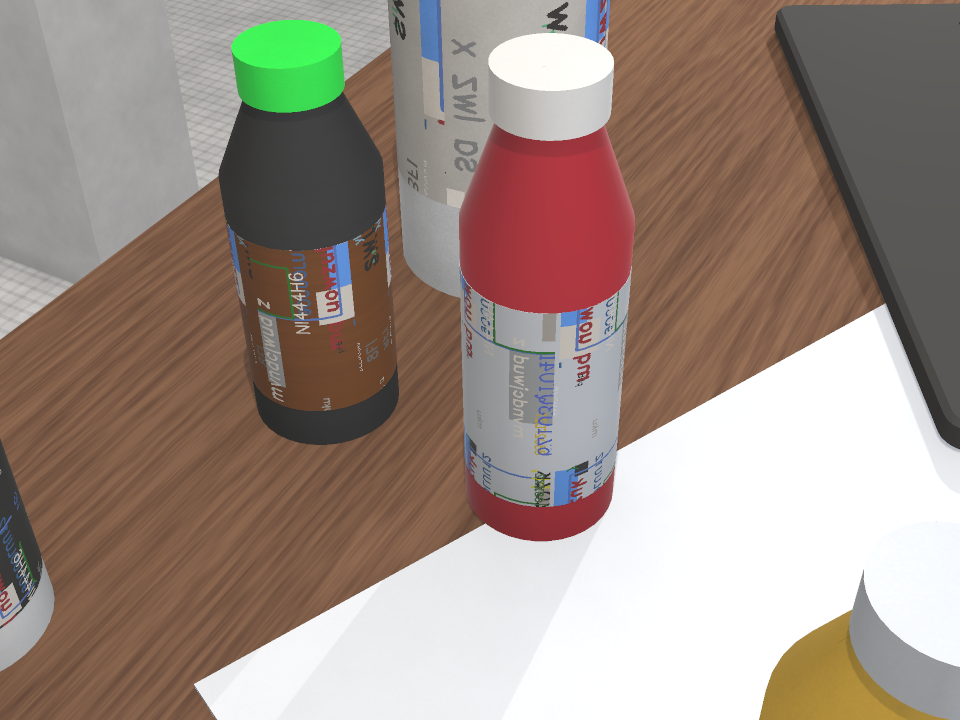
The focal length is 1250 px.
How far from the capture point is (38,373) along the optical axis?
17.23 inches

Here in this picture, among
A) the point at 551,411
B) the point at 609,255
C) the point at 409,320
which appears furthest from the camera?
the point at 409,320

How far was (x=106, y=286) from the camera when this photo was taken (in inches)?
18.75

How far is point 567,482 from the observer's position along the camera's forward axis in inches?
14.13

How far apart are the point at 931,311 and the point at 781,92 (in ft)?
0.61

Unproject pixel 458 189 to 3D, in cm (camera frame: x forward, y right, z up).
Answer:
(43.8, -0.8, 6.0)

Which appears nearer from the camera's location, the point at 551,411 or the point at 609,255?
the point at 609,255

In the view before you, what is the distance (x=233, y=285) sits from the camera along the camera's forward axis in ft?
1.56

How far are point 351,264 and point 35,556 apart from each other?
0.12 m

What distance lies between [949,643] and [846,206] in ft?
1.12

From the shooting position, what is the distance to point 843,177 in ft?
1.68

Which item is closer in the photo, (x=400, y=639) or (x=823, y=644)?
(x=823, y=644)

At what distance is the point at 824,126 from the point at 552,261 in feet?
0.91

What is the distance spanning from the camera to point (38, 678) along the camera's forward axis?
34.0 centimetres

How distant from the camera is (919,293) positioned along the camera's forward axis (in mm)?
445

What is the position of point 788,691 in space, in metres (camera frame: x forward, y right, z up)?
(0.221, 0.054, -0.059)

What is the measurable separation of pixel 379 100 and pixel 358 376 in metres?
0.23

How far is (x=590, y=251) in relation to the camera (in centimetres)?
31.0

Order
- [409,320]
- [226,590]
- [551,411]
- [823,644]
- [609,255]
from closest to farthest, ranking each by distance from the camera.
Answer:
1. [823,644]
2. [609,255]
3. [551,411]
4. [226,590]
5. [409,320]

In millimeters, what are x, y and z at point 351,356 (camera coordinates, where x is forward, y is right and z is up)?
(388, -40, 1)

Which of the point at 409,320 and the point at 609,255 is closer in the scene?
the point at 609,255

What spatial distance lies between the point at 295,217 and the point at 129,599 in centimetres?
12.0

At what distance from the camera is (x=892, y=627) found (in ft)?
0.63
